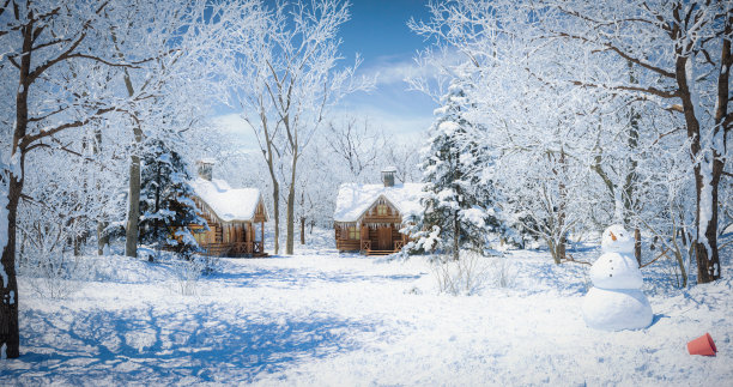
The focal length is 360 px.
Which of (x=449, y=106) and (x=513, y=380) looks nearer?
(x=513, y=380)

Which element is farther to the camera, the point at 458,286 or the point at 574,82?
the point at 458,286

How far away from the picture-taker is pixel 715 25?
18.6 ft

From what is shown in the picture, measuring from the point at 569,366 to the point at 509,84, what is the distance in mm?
4641

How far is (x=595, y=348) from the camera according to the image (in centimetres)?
427

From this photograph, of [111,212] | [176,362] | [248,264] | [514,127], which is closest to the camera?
[176,362]

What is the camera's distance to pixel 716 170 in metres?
5.19

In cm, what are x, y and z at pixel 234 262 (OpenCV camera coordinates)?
(-664, 348, 1797)

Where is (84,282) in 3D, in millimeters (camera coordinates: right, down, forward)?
(-6285, 1975, 7984)

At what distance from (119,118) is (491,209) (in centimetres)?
1230

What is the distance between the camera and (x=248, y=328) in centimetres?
589

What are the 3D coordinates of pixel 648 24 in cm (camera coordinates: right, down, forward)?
(454, -272, 577)

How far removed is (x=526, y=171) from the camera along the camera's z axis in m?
7.62

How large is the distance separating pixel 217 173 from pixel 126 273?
94.0ft

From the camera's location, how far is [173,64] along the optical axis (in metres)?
5.93

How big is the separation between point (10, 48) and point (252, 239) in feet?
74.9

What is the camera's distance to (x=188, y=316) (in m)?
6.05

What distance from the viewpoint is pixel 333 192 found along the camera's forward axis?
39.5 m

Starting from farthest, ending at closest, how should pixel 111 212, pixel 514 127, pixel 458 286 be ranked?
pixel 111 212, pixel 458 286, pixel 514 127

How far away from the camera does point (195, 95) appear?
6836 mm

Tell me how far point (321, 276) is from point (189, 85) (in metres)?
9.78

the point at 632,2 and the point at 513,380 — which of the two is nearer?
the point at 513,380

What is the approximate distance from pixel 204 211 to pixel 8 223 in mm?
20566
